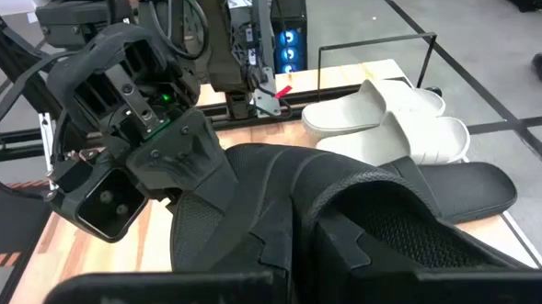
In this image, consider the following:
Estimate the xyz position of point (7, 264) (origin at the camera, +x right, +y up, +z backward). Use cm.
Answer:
(-42.0, -18.1, -47.9)

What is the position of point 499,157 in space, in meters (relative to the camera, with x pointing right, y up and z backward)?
(1.267, -0.030, -1.626)

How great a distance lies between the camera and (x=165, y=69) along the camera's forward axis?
0.618 ft

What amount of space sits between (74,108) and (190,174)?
0.07 meters

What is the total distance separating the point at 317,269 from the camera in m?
0.08

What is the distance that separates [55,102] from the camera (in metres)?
0.57

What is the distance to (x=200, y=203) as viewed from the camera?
0.638 ft

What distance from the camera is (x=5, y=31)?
0.47 metres

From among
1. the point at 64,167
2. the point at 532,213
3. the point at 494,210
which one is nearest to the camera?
the point at 64,167

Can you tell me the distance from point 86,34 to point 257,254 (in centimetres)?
23.1

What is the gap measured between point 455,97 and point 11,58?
2261mm

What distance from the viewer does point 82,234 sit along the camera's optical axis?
506 mm

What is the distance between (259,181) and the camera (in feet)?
0.46

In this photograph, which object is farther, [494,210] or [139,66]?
[494,210]

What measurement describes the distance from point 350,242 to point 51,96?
0.66 m

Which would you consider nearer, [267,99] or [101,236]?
[101,236]

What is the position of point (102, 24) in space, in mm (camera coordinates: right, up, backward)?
(-124, 95, -222)

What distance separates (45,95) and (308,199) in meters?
0.64

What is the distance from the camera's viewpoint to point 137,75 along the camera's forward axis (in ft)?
0.60

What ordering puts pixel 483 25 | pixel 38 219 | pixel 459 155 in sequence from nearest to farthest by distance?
pixel 459 155, pixel 38 219, pixel 483 25

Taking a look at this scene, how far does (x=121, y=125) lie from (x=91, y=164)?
0.05 m

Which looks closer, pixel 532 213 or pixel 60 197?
pixel 60 197

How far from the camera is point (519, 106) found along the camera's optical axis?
1889mm
